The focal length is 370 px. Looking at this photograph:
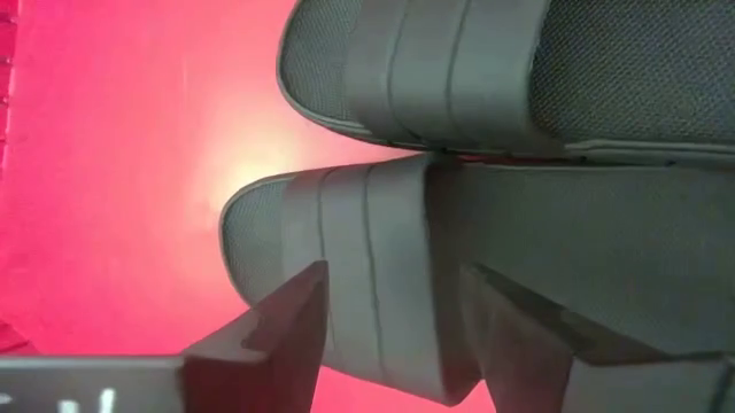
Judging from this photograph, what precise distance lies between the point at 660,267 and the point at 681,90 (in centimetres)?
5.8

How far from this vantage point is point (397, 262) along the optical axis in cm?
13.4

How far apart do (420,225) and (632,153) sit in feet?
0.23

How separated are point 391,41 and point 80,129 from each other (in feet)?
0.85

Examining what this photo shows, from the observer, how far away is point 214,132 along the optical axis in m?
0.23

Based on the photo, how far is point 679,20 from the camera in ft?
0.35

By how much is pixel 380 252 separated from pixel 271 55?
133 mm

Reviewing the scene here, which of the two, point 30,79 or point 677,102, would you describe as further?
point 30,79

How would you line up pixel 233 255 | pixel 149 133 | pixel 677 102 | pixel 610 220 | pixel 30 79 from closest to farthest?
pixel 677 102, pixel 610 220, pixel 233 255, pixel 149 133, pixel 30 79

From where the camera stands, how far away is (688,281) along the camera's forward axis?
122mm

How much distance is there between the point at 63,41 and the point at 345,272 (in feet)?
0.96

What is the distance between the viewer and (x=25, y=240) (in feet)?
1.00

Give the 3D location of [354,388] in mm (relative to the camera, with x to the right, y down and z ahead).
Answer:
(-5, 96, 199)

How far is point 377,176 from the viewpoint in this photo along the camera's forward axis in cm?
13.8

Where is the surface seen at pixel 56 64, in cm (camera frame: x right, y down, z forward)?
(-23.1, -10.9, 27.8)

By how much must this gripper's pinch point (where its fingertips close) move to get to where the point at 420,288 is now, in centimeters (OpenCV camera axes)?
(0.9, 0.9, 2.2)

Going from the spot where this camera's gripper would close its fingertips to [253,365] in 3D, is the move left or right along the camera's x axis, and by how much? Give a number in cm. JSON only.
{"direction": "left", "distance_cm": 2.6}

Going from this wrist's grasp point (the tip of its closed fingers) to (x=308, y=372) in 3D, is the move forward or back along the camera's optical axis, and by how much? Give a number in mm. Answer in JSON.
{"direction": "back", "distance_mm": 30}

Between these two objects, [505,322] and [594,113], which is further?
[594,113]

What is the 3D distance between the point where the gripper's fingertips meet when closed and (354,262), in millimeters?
36

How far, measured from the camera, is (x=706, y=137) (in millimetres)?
107

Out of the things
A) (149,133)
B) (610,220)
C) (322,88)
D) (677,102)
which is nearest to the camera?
(677,102)

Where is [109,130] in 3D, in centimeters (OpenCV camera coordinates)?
(-18.0, -5.6, 26.0)

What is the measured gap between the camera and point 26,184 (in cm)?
30.1

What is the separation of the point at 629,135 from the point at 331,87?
113mm

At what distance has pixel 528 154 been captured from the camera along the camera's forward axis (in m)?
0.13

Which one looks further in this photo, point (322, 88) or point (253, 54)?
point (253, 54)
